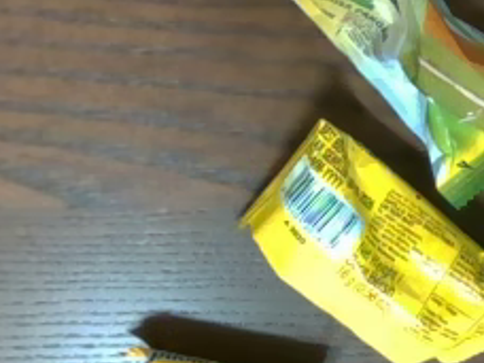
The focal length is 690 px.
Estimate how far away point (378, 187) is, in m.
0.228
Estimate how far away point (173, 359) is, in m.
0.238
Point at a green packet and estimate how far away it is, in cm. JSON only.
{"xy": [472, 96], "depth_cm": 21.6}
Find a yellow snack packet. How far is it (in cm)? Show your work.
Location: (353, 238)
Endpoints: (357, 334), (446, 219)
Span in pixels = sqrt((446 - 357)^2 + (334 - 219)^2) = 145 px
Real span: about 4.9 cm
Depth = focal length * real span / span in pixels = 690 * 4.9 / 145 = 23.3 cm
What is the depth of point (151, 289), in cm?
25.0
